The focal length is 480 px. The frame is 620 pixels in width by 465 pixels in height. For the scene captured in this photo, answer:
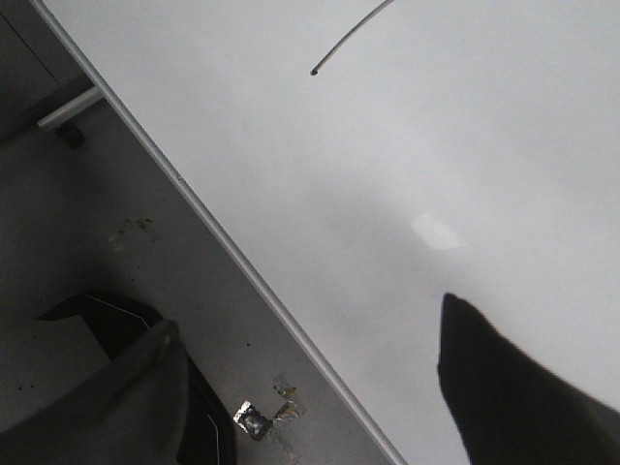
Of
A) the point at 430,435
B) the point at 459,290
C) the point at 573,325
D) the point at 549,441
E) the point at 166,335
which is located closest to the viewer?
the point at 549,441

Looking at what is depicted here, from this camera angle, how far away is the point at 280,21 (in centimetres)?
32.9

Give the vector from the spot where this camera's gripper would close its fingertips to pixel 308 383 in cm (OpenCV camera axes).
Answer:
(0.1, 34.0, 98.4)

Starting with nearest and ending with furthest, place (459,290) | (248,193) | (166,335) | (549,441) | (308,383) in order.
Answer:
(549,441), (166,335), (459,290), (248,193), (308,383)

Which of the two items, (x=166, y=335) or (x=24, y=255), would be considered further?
(x=24, y=255)

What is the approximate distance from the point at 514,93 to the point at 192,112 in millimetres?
284

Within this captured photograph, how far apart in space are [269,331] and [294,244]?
2.526 ft

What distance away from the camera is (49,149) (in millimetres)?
1265

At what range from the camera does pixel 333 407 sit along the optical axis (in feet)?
3.562

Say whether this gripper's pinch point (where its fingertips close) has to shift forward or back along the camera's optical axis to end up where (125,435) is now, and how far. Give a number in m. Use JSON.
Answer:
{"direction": "back", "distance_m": 0.036}

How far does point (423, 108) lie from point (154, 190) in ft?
3.489

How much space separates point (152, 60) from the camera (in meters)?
0.443

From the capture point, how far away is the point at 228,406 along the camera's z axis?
1081mm

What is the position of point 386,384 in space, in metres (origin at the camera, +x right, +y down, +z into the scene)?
(0.065, 0.133, 0.393)

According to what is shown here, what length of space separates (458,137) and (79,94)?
1.202 metres

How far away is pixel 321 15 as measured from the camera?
0.307 metres

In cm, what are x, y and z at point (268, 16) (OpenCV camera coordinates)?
(-2.7, -14.3, 33.5)

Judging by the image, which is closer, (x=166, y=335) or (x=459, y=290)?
(x=166, y=335)

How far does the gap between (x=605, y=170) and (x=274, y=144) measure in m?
0.227

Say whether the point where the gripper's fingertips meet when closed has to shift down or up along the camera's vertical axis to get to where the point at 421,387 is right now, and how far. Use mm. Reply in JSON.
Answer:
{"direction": "down", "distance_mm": 95}

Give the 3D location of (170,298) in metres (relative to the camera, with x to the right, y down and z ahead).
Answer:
(-0.331, 0.187, 1.156)

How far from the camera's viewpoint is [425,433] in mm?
382

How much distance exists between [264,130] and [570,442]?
13.33 inches

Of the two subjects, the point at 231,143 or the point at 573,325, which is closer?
the point at 573,325

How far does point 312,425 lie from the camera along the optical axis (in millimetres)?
1074

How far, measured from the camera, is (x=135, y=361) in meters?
0.090

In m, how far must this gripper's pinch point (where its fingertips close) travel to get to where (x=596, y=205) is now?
0.192
